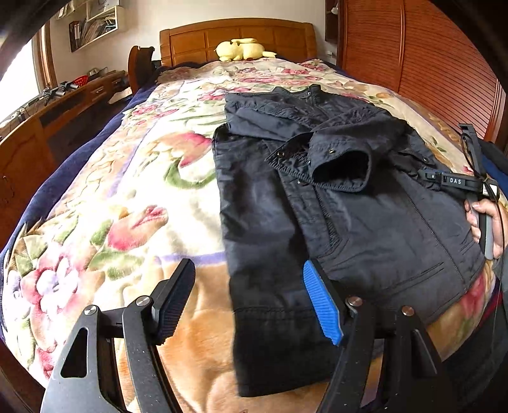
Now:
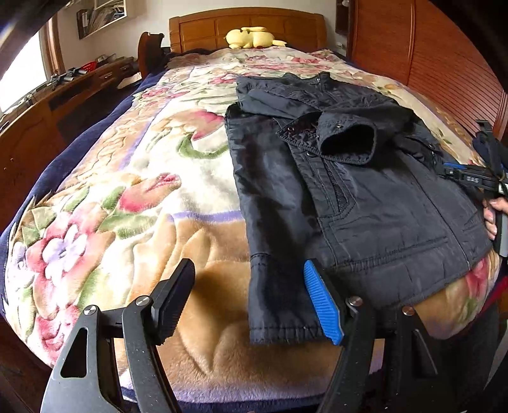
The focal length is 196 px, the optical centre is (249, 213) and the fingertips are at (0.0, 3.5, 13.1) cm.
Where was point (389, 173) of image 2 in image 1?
[383, 199]
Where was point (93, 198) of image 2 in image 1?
[82, 230]
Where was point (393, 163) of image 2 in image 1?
[387, 186]
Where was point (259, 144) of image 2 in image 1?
[247, 172]
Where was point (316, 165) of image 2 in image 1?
[307, 195]
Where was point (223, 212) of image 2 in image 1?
[211, 253]
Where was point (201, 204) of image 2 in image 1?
[188, 244]
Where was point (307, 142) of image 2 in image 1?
[297, 169]
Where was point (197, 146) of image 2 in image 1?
[184, 175]
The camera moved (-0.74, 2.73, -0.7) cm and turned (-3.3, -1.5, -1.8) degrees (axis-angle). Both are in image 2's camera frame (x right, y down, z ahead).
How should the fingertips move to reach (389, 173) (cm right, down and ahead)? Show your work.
In image 1: (383, 199)
Lens distortion: too large to triangulate
Depth ≈ 20.3 cm
Right of the camera ≈ 18.1 cm
Down from the camera ≈ -5.1 cm
From the fingertips = (right, down, depth) - fingertips = (18.1, -5.1, 20.3) - (0.0, 3.5, 13.1) = (18.1, -8.6, 7.2) cm
If I closed now, would that point be between the fingertips? no
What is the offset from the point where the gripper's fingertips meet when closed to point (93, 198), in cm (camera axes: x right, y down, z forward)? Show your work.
In image 1: (82, 230)
Lens distortion: too large to triangulate
Depth ≈ 22.0 cm
Right of the camera ≈ -22.9 cm
Down from the camera ≈ -2.2 cm
From the fingertips = (right, down, depth) - fingertips = (-22.9, -2.2, 22.0) - (0.0, 3.5, 13.1) = (-22.9, -5.7, 8.9) cm
If I closed now, would that point be between the fingertips? no
